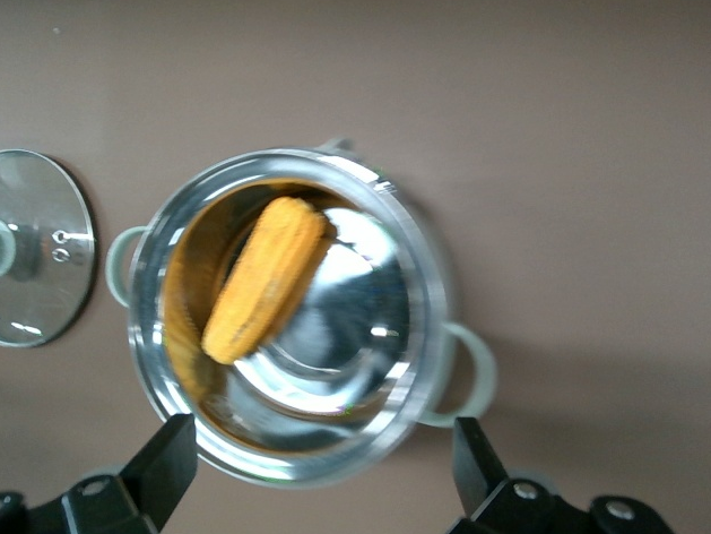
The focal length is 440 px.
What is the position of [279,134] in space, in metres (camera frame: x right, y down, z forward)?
(-0.078, -0.136, 0.449)

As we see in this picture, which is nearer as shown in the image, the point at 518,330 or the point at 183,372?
the point at 183,372

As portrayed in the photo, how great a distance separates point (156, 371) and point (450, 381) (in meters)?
0.25

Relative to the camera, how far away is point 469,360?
40.1cm

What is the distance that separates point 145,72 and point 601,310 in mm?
531

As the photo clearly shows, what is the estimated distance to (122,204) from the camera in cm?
49.8

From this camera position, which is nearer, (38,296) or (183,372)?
(183,372)

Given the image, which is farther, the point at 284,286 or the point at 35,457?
the point at 35,457

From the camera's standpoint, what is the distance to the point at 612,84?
0.37 metres

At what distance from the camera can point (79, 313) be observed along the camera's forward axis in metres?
0.51

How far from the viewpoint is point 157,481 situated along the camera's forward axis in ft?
0.40

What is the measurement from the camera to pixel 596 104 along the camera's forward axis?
0.37 metres

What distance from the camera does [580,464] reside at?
377 mm

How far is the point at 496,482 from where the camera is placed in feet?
0.37

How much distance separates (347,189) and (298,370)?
16.9cm

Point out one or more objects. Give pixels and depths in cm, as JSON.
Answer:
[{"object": "pot", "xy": [289, 317], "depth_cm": 38.9}, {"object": "corn", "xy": [266, 278], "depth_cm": 34.9}]

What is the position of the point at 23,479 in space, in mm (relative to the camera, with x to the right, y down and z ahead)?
(-408, 260, 534)

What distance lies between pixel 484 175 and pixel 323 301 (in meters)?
0.18
